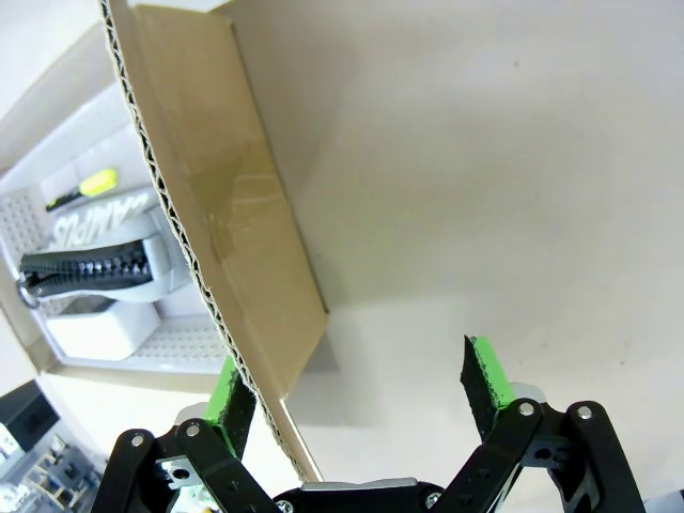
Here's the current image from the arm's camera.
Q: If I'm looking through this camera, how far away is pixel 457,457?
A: Looks like 356 mm.
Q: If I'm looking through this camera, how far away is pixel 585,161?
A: Looks like 211 mm.
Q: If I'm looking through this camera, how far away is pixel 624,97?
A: Looks like 184 mm.
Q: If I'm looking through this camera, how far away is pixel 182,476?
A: Looks like 94 mm.
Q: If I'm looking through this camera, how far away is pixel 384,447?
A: Looks like 377 mm.
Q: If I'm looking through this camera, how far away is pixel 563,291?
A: Looks like 252 mm.
